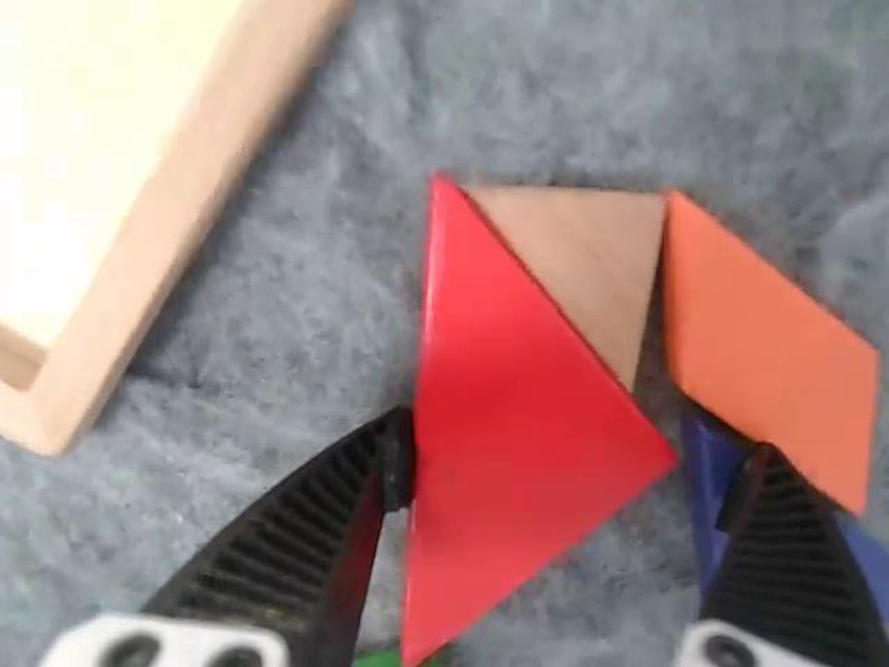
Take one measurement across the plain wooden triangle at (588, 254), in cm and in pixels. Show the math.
Actual span ≈ 2.3 cm
Edges: (546, 289), (661, 196)
Span in the image = √((661 - 546)² + (289 - 196)²) = 148 px
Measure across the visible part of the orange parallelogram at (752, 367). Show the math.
Actual span ≈ 2.5 cm
Edges: (715, 414), (809, 298)
Span in the image = √((809 - 715)² + (414 - 298)²) = 149 px
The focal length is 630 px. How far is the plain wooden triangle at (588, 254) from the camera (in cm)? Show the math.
Distance = focal length · actual span / span in the image = 630 · 2.3 / 148 = 9.8 cm
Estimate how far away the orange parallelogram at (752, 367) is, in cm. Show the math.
Distance = focal length · actual span / span in the image = 630 · 2.5 / 149 = 10.6 cm
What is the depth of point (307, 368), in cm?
11.4
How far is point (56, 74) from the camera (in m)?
0.098
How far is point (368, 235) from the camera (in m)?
0.107
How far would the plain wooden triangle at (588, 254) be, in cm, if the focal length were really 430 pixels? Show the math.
Distance = focal length · actual span / span in the image = 430 · 2.3 / 148 = 6.7 cm
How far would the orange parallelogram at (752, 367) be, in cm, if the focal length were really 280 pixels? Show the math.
Distance = focal length · actual span / span in the image = 280 · 2.5 / 149 = 4.7 cm
